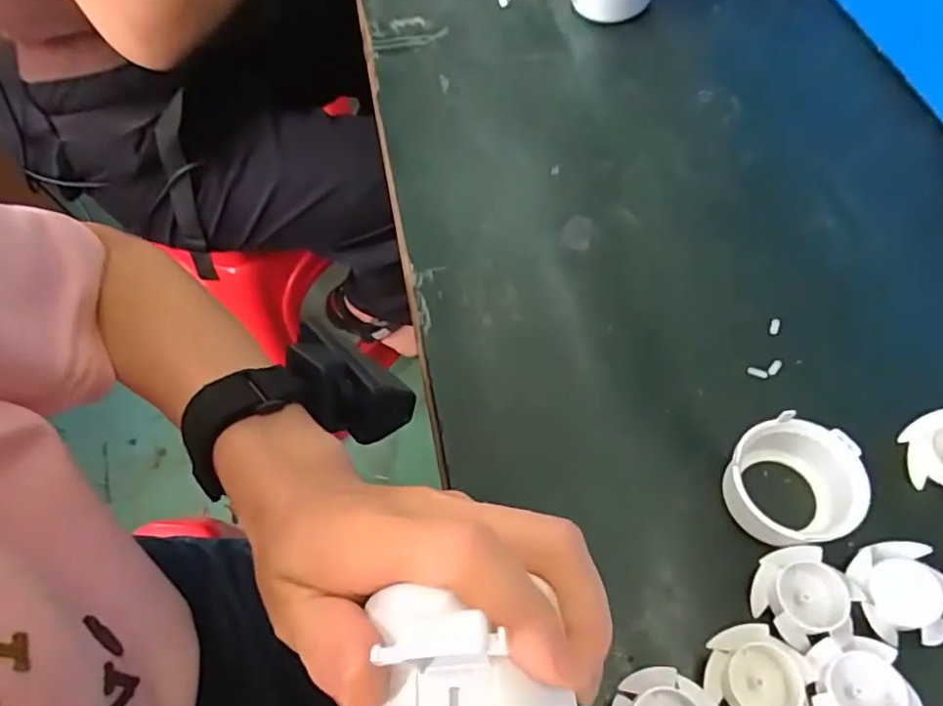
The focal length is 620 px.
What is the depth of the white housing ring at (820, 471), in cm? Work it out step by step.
Edge pixels: (722, 482), (870, 482)
Physical span ≈ 6.5 cm
Span in pixels = 870 - 722 = 148 px
Depth = focal length · physical span / span in pixels = 620 · 6.5 / 148 = 27.2 cm
